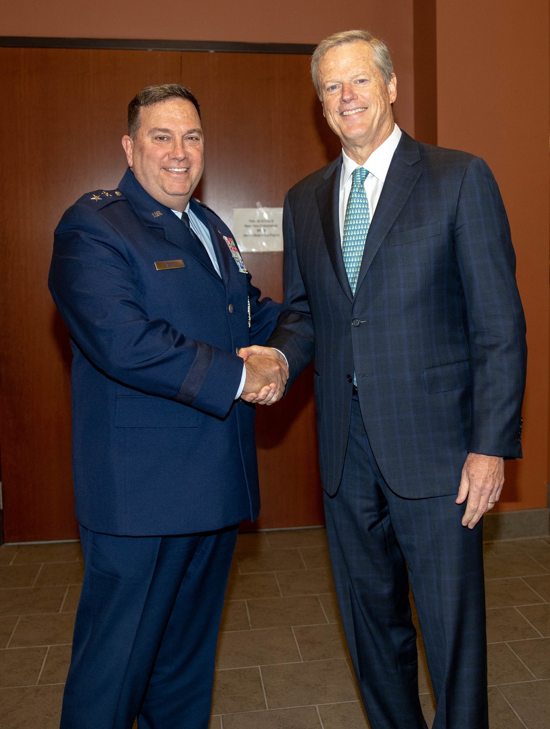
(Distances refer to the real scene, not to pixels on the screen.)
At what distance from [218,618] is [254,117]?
272 centimetres

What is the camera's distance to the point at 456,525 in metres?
1.81

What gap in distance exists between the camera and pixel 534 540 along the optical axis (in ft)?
12.6

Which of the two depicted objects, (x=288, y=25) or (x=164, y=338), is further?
(x=288, y=25)

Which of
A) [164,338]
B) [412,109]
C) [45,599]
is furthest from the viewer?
[412,109]

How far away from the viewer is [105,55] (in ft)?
12.0

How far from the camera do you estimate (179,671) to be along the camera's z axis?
2.04 m

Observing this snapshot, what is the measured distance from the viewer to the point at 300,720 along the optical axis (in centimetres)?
234

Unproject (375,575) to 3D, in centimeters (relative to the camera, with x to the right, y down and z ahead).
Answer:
(28, 59, 198)

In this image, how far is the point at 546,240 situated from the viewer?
3680mm

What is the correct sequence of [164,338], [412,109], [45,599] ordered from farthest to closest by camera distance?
[412,109], [45,599], [164,338]

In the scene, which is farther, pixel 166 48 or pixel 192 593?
pixel 166 48

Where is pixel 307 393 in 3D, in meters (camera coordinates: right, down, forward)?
(0.18, 0.16, 4.01)

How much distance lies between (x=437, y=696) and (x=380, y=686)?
8.1 inches

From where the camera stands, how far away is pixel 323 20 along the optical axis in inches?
148

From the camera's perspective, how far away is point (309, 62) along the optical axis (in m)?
3.79

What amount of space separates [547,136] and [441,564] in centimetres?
265

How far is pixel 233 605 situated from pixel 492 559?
137 cm

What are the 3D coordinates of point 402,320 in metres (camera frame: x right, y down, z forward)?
(0.33, -0.11, 1.80)

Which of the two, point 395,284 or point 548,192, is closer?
point 395,284

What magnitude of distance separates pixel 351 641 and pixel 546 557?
1957 mm

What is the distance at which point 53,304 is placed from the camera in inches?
148

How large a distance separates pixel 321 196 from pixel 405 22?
2285 millimetres
